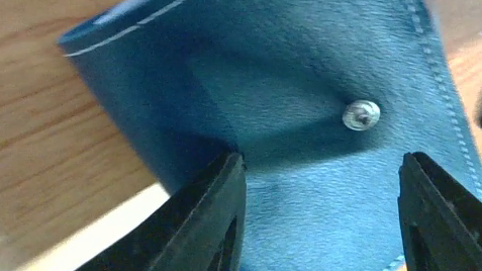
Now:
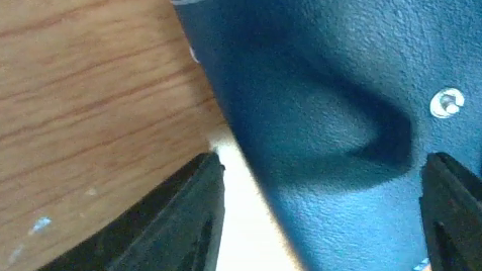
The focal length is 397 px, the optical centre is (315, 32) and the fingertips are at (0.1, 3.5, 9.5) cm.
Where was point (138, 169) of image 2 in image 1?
[52, 209]
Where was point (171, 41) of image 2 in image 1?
[72, 78]
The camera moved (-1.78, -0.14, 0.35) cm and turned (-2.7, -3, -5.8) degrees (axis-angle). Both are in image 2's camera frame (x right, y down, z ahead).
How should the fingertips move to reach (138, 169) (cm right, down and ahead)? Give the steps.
Same point in image 1: (52, 209)
Lens distortion: small
Without the rotation = (52, 209) rotated by (2.7, 3, 5.8) degrees = (71, 157)
Shift in x = 71 - 138 = -67 px
Pixels from centre = 71 - 315 = -244 px
Depth = (focal length * move right - pixels from centre * move ahead) / shift = (397 * (-1.78) - (-244) * 0.35) / (-67) = (-706.66 - (-85.4)) / (-67) = -621.26 / (-67) = 9.3 cm
Right of the camera = (x - centre x) * depth / focal length = (138 - 315) * 9.3 / 397 = -4.1 cm
Down from the camera = (y - centre y) * depth / focal length = (169 - 32) * 9.3 / 397 = 3.2 cm
From the fingertips = (right, down, depth) - fingertips = (-4.1, 3.2, 9.3) - (0.1, 3.5, 9.5) = (-4.2, -0.3, -0.2) cm
Between the fingers? maybe
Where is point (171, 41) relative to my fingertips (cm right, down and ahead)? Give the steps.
Same point in image 1: (72, 78)
Lens distortion: small
Without the rotation = (72, 78) rotated by (2.7, 3, 5.8) degrees = (98, 35)
Shift in x = 98 - 171 = -73 px
Pixels from centre = 98 - 315 = -217 px
Depth = (focal length * move right - pixels from centre * move ahead) / shift = (397 * (-1.78) - (-217) * 0.35) / (-73) = (-706.66 - (-75.95)) / (-73) = -630.71 / (-73) = 8.6 cm
Right of the camera = (x - centre x) * depth / focal length = (171 - 315) * 8.6 / 397 = -3.1 cm
Down from the camera = (y - centre y) * depth / focal length = (41 - 32) * 8.6 / 397 = 0.2 cm
From the fingertips = (right, down, depth) - fingertips = (-3.1, 0.2, 8.6) - (0.1, 3.5, 9.5) = (-3.2, -3.3, -0.9) cm
Between the fingers? no
